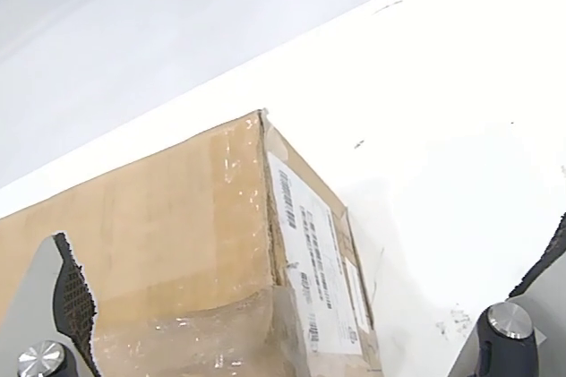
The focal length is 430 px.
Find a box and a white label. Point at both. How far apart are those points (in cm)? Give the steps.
Box: pixel (234, 338), depth ≈ 18.0 cm
White label: pixel (305, 217), depth ≈ 23.9 cm
Gap across the image ≈ 5.5 cm
Depth gap = 23.9 − 18.0 = 5.9 cm
Total distance = √(gap across the image² + depth gap²) = √(5.5² + 5.9²) = 8.1 cm
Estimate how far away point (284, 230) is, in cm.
20.5
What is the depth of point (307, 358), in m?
0.179
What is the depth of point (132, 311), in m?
0.214
